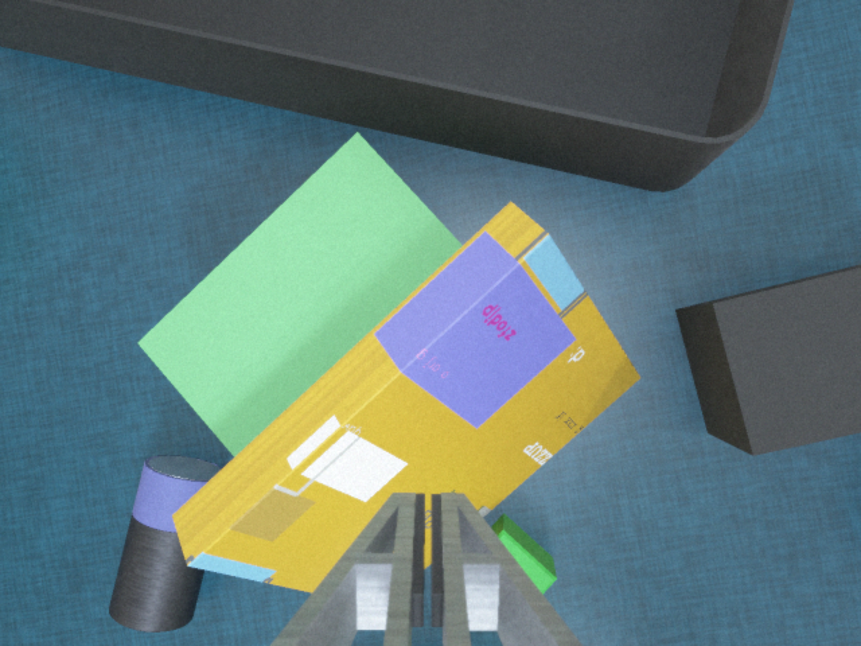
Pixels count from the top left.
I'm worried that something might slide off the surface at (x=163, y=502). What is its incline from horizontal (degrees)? around 4°
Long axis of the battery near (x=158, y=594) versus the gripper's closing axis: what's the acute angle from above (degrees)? around 76°
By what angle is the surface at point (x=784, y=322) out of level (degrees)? around 0°
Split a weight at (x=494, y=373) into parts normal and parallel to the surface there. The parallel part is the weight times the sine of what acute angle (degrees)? around 55°
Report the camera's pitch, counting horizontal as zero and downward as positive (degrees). around 83°
